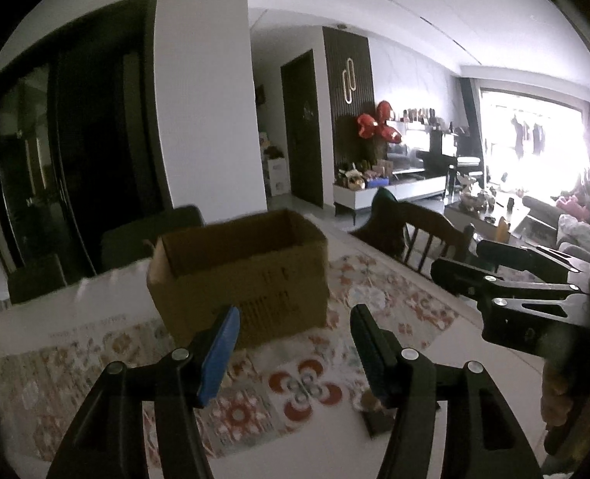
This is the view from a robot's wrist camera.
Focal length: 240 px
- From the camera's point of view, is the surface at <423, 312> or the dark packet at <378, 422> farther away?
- the surface at <423, 312>
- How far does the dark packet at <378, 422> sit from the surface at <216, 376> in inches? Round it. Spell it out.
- nine inches
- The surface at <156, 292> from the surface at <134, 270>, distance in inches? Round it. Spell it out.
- seventeen inches
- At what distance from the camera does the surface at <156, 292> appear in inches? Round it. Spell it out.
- nine inches
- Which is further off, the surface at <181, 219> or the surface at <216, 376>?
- the surface at <181, 219>
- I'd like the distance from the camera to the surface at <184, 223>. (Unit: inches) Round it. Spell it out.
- twenty-seven inches
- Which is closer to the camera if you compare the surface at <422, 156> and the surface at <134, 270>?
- the surface at <134, 270>
